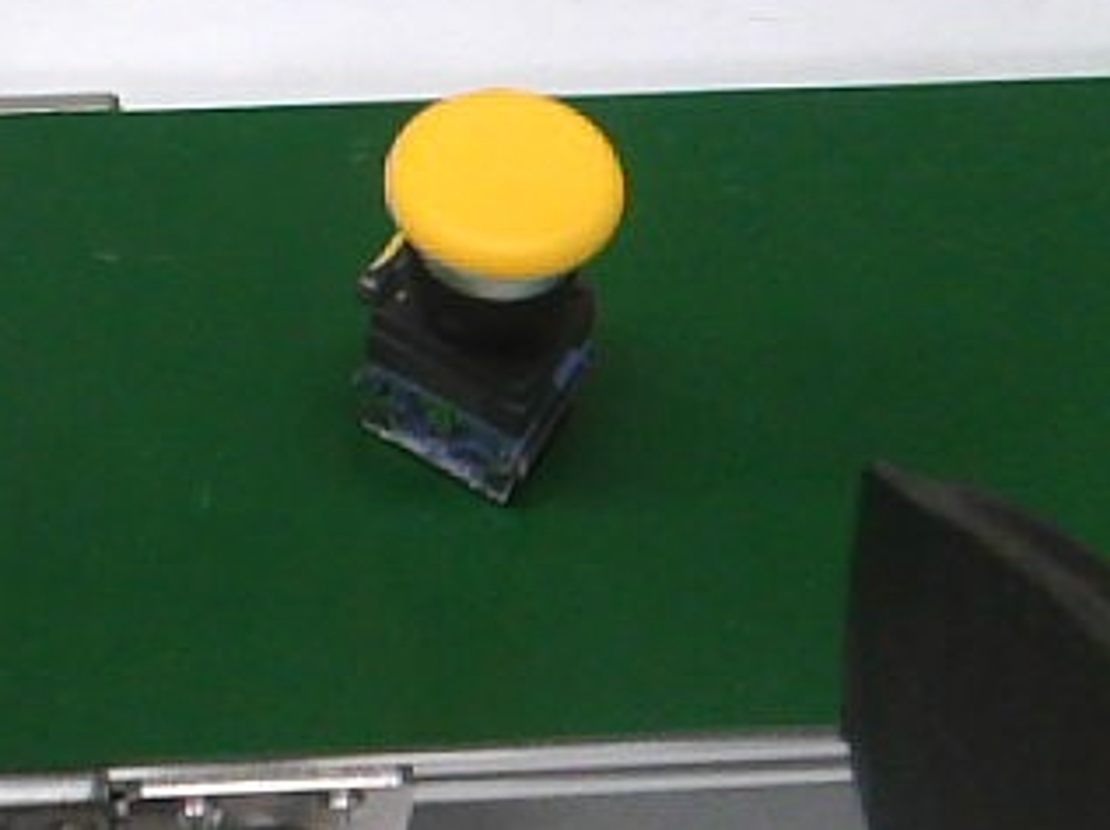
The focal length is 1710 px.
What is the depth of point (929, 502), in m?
0.103
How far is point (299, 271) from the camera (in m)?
0.352
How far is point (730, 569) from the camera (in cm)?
31.2
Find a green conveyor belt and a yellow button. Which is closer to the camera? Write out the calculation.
Green conveyor belt: at (43, 351), depth ≈ 33.9 cm
Yellow button: at (505, 180), depth ≈ 26.8 cm
Comparison: 26.8 < 33.9
Answer: yellow button
